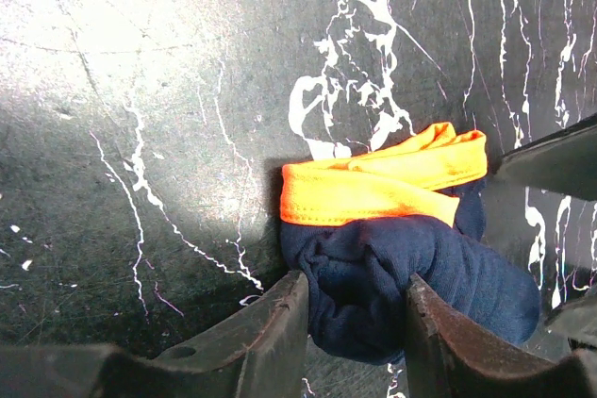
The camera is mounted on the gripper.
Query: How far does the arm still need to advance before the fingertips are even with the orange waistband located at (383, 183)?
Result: 0.02 m
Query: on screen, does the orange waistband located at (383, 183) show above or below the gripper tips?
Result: above
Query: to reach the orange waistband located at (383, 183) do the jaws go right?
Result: yes
